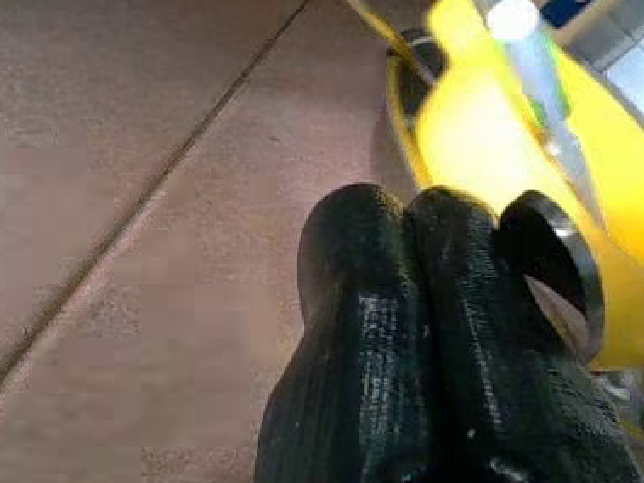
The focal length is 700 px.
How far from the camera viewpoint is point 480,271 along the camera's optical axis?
0.074 metres

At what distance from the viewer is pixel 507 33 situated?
101 mm

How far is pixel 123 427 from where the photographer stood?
0.119 metres

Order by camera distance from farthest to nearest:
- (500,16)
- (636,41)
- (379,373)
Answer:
(636,41), (500,16), (379,373)

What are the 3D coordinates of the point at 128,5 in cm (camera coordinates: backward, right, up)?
(-18.3, -5.1, 6.3)

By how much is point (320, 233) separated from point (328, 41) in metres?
0.169

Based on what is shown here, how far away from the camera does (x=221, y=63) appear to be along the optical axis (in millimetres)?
195

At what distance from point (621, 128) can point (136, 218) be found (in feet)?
0.594

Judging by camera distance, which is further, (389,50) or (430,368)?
(389,50)

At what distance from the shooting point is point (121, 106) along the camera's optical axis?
16.1 cm

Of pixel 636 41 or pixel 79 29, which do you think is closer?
pixel 79 29

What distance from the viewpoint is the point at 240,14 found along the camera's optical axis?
21.7 centimetres

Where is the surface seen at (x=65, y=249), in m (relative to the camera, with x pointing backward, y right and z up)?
(-0.131, -0.047, -0.001)

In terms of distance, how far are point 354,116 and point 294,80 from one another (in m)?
0.024

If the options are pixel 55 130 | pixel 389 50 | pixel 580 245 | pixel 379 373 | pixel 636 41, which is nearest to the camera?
pixel 379 373

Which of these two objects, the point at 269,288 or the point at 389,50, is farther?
the point at 389,50

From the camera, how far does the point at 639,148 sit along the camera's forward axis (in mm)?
243

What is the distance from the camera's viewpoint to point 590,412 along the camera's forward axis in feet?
0.203

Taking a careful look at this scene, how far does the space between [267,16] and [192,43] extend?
45mm

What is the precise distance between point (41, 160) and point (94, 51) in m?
0.040

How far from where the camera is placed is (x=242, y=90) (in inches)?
7.66

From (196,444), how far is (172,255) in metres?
0.040

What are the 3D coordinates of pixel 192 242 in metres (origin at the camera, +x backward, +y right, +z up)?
(-0.152, -0.028, 0.000)
